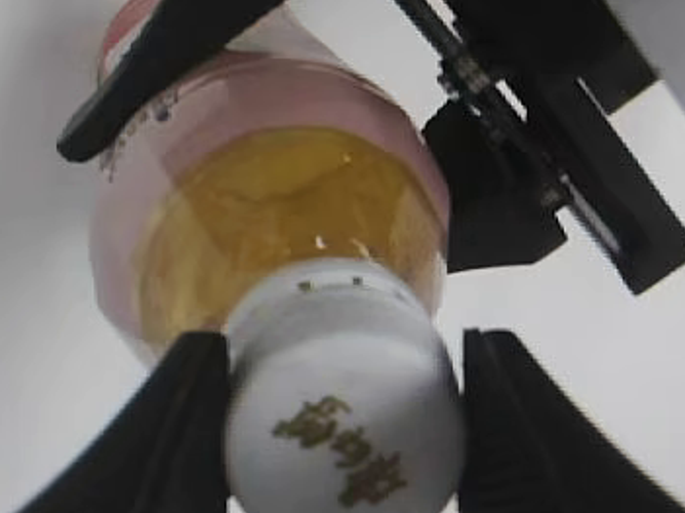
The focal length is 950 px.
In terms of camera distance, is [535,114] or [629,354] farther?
[629,354]

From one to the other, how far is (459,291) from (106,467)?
35.2 centimetres

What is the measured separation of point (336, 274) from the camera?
0.13m

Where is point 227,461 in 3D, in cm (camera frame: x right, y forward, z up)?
(-1.3, 11.3, -2.4)

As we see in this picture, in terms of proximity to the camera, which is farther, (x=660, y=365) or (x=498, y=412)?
(x=660, y=365)

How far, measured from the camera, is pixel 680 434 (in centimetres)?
59.3

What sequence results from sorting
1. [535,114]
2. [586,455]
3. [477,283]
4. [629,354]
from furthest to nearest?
[629,354] > [477,283] > [535,114] > [586,455]

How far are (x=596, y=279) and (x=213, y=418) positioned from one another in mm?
416

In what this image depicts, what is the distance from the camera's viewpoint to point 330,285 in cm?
12.2

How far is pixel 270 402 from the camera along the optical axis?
109 mm

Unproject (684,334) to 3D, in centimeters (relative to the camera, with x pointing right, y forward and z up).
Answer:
(20.1, 56.6, -4.6)

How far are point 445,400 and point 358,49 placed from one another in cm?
27.1

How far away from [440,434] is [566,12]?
100 millimetres

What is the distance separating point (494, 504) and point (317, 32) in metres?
0.27

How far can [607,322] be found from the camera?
51.4cm

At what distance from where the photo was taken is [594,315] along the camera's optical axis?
0.50m

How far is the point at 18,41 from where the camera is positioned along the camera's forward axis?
0.29m

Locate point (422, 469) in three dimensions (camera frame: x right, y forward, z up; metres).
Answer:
(0.009, 0.113, -0.025)

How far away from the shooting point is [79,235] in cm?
31.4

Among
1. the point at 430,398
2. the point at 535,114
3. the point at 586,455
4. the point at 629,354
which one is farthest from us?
the point at 629,354

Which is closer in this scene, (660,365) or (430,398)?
(430,398)

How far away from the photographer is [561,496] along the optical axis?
83 mm

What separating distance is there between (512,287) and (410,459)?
0.35 metres
